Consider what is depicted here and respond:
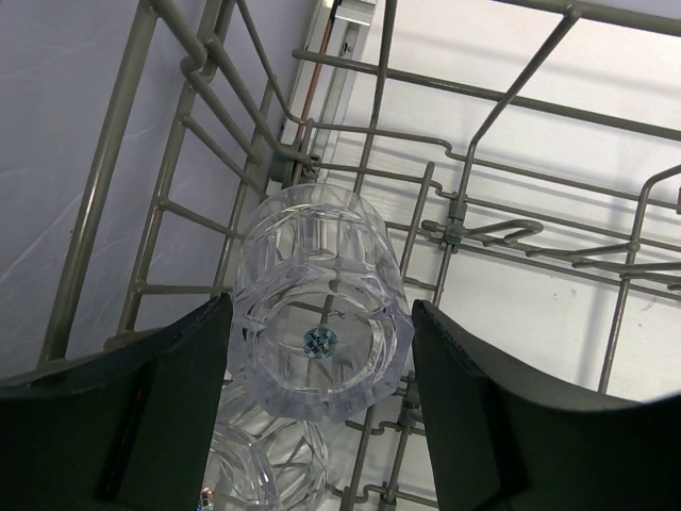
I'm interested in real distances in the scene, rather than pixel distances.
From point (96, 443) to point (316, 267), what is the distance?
0.086 meters

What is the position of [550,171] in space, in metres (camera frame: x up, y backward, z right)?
(0.059, -0.281, 0.144)

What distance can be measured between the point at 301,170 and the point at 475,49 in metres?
0.150

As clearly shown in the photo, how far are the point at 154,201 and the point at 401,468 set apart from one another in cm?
21.8

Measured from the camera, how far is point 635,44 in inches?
11.29

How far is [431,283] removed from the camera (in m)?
0.271

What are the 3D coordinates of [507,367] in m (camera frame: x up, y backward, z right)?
(-0.023, -0.086, 0.035)

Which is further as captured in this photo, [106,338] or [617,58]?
[617,58]

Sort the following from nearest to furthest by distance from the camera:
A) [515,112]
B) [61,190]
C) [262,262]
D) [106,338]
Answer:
[61,190] → [106,338] → [262,262] → [515,112]

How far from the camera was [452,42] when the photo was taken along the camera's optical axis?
28.7 cm

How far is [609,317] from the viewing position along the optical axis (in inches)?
10.70

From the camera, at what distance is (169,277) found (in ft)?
0.555

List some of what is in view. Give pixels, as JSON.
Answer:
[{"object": "clear glass", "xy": [317, 266]}]

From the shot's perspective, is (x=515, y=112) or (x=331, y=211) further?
(x=515, y=112)

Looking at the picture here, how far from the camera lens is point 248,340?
0.480ft

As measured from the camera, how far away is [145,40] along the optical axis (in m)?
0.096

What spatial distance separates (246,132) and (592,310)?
9.57 inches

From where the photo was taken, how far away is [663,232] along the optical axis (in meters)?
0.276
